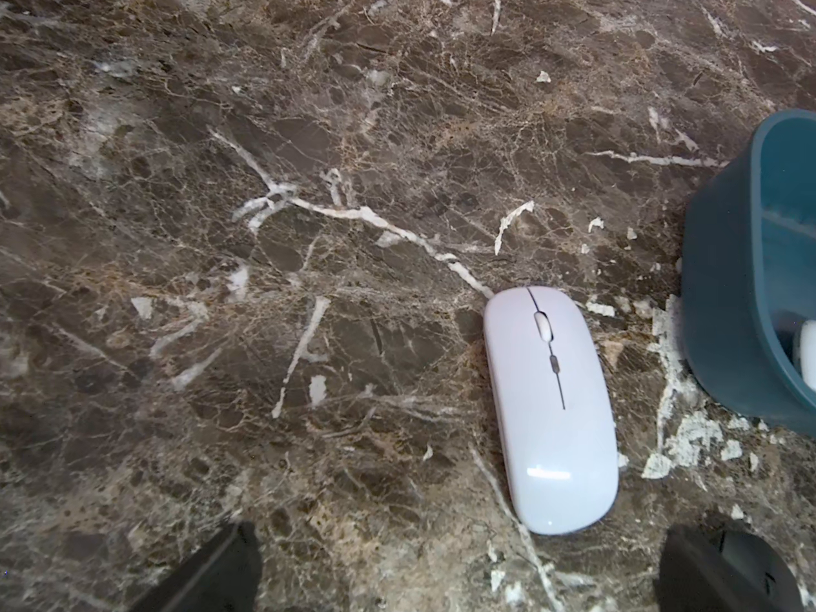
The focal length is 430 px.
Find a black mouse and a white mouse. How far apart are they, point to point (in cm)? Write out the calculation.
Black mouse: at (755, 561), depth ≈ 21.0 cm
White mouse: at (553, 405), depth ≈ 19.9 cm
Gap across the image ≈ 12.5 cm
Depth gap = 21.0 − 19.9 = 1.1 cm
Straight-line distance = √(gap across the image² + depth gap²) = √(12.5² + 1.1²) = 12.5 cm
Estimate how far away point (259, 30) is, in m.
0.245
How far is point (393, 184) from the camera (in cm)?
23.9
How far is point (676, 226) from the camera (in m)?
0.281
